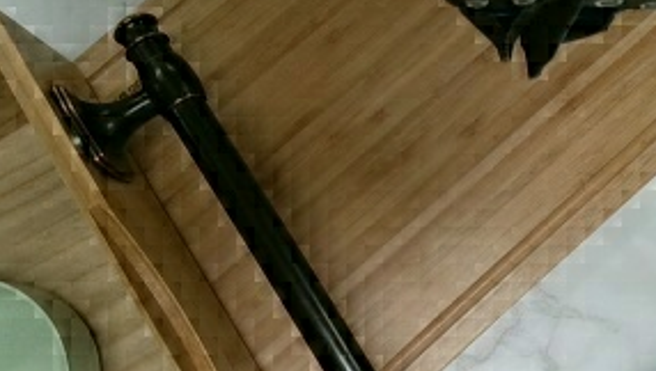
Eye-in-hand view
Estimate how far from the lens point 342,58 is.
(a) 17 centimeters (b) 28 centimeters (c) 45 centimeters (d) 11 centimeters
c
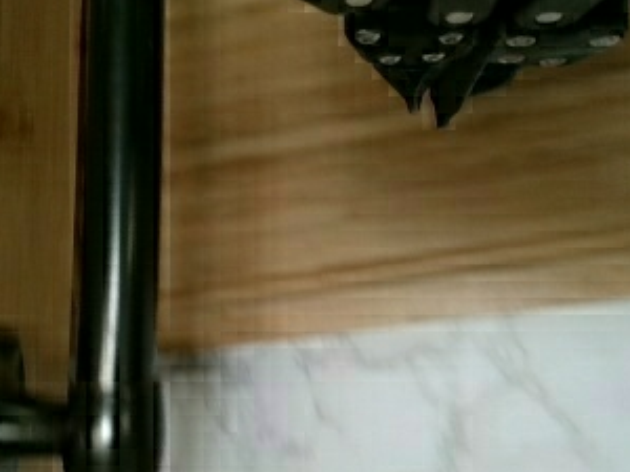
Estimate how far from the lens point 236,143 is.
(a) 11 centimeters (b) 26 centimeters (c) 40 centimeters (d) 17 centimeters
b
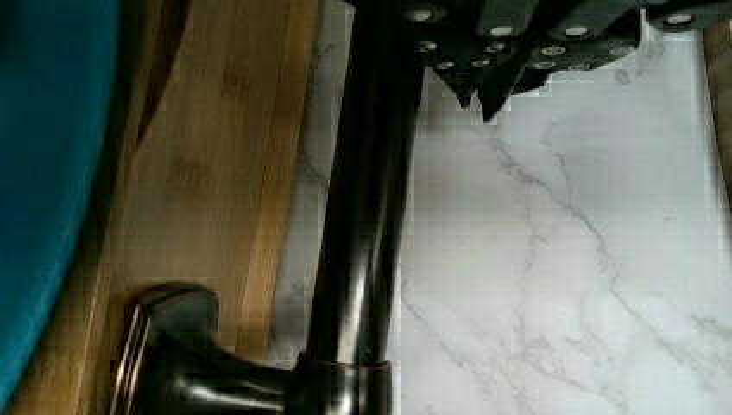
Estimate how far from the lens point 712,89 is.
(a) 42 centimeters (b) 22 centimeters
b
